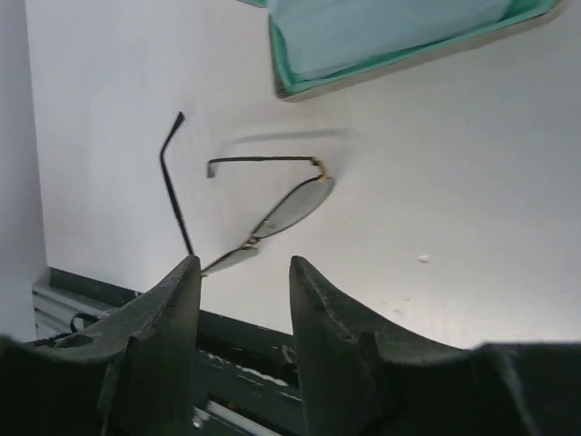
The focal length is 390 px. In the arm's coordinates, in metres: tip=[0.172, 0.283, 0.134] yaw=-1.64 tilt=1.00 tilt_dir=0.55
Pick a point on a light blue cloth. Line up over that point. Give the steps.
Light blue cloth: at (338, 32)
Going straight down, the gripper lands at: (385, 223)
Error right in the image ≈ -0.036 m
Error up in the image ≈ 0.122 m
Image right, in the arm's axes = (cos(yaw), sin(yaw)) = (cos(-1.64), sin(-1.64)) = (-0.069, -0.998)
Image up, in the arm's axes = (-sin(yaw), cos(yaw)) = (0.998, -0.069)
Move = error right × image right + error up × image up = -0.036 × (-0.069, -0.998) + 0.122 × (0.998, -0.069) = (0.124, 0.028) m
New position = tip + move = (0.172, 0.283) + (0.124, 0.028) = (0.296, 0.311) m
Length of the move = √(0.124² + 0.028²) = 0.127 m
Lined up before the move (within 0.02 m)? 0.127 ≥ 0.02, so no
